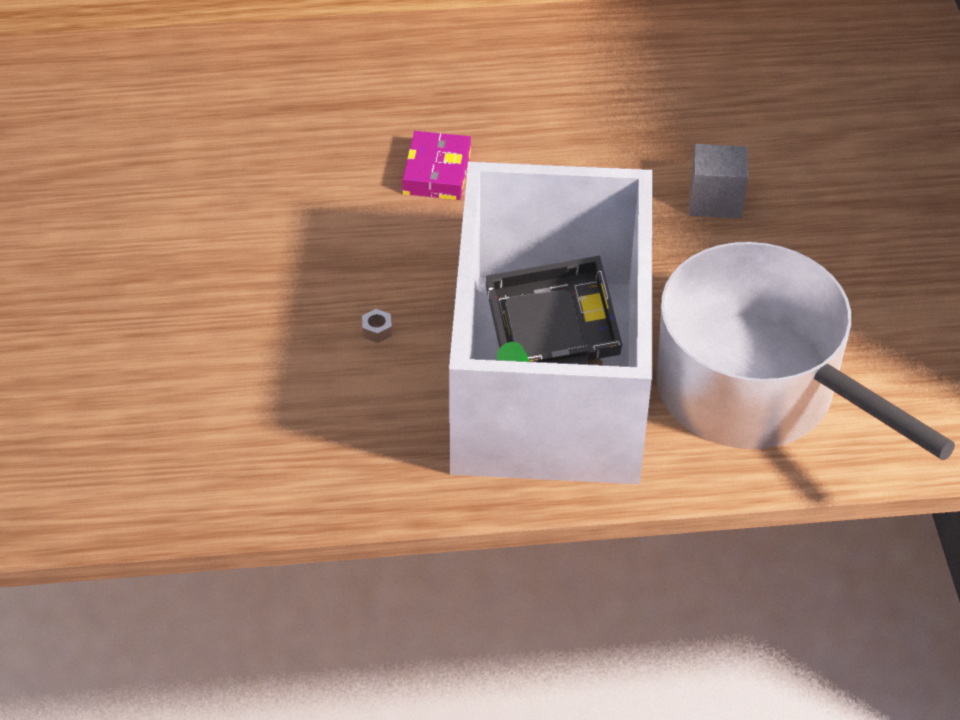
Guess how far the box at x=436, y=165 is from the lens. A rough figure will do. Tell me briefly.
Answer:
Somewhere near 8 ft.
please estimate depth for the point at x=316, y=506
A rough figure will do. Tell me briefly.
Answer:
Somewhere near 7 ft.
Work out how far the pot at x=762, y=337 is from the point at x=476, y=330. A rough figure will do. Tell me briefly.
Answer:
1 ft
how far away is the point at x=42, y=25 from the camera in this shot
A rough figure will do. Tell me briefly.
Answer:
Close to 8 ft.
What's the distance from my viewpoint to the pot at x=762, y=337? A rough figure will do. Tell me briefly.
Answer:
About 7 ft from the camera.
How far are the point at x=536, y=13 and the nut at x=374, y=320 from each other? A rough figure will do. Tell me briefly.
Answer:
roughly 2 ft
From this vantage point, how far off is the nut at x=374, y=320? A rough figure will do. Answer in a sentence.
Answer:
I'd say 7 ft.
